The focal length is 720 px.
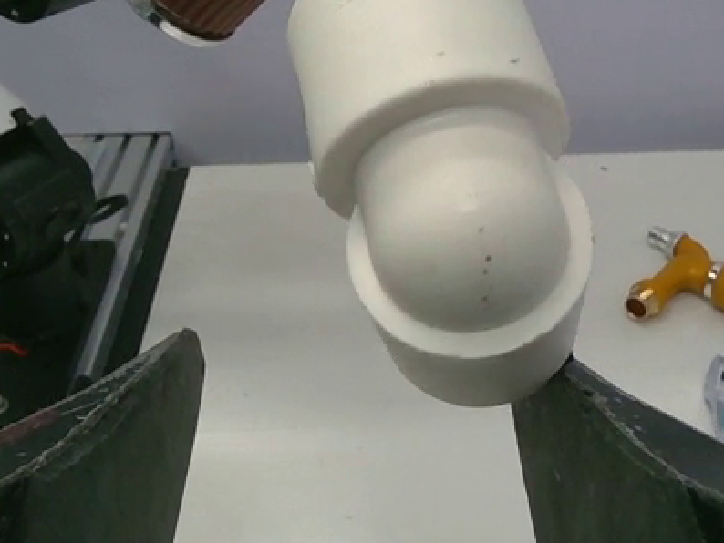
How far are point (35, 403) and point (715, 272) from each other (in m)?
0.481

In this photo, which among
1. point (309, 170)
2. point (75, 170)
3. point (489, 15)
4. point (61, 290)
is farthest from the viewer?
point (309, 170)

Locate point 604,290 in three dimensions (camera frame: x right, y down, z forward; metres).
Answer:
(0.189, 0.015, 0.552)

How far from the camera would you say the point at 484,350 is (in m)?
0.093

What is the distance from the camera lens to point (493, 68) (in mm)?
90

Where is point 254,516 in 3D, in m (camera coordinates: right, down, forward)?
(-0.059, 0.135, 0.398)

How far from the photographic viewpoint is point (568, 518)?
0.355 ft

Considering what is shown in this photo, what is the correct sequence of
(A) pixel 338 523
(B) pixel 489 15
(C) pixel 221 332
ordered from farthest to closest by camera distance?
(C) pixel 221 332
(A) pixel 338 523
(B) pixel 489 15

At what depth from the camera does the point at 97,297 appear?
536 mm

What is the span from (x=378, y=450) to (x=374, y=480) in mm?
21

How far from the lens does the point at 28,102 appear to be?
74.2 cm

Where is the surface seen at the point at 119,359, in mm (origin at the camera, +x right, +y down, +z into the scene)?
(-169, 61, 501)

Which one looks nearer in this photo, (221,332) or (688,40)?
(221,332)

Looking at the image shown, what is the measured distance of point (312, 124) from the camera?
0.101 m

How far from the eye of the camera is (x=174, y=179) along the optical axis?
2.300ft

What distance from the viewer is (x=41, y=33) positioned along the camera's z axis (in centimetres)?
70.1

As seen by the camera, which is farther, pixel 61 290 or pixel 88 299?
pixel 88 299

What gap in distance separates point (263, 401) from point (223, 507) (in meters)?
0.079

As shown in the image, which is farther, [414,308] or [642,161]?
[642,161]

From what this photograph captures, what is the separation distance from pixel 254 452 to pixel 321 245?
0.219m

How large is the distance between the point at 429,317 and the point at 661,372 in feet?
1.443

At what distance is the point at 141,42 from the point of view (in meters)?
0.713

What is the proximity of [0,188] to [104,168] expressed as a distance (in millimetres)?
301
